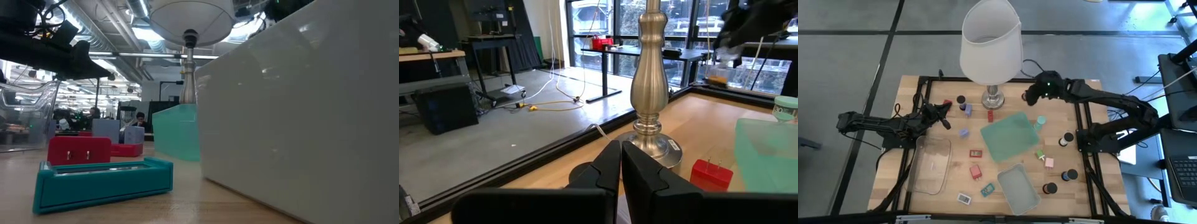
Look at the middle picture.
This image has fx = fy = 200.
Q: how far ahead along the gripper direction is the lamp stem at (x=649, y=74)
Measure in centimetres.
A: 20.1 centimetres.
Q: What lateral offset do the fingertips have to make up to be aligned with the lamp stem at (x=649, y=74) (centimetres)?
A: 6.1 centimetres to the right to line up with the lamp stem at (x=649, y=74).
